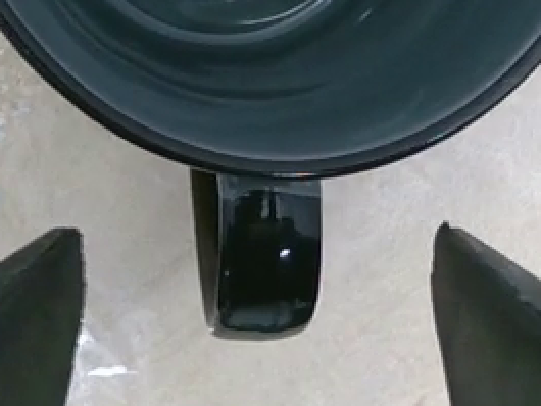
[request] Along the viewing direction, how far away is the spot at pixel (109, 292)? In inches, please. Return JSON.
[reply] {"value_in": 7.9}
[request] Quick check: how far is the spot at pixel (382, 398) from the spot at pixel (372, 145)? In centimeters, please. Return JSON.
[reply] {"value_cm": 13.3}
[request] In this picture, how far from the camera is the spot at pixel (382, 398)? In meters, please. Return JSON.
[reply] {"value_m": 0.225}
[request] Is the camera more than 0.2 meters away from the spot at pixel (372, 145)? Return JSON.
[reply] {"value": false}
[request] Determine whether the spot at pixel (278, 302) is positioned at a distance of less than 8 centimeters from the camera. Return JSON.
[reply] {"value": false}
